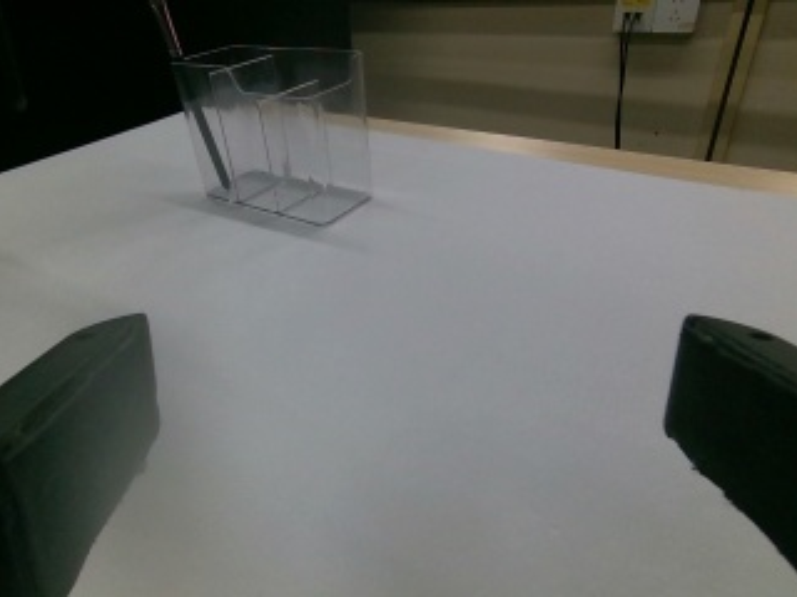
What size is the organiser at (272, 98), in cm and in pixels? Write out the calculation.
Real size: about 12.2 cm
Edges: (266, 48), (278, 212)
Size in the image = sqrt((278 - 266)^2 + (212 - 48)^2) = 164 px
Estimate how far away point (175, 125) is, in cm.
62.0
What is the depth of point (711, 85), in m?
1.232
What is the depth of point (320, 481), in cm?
19.2
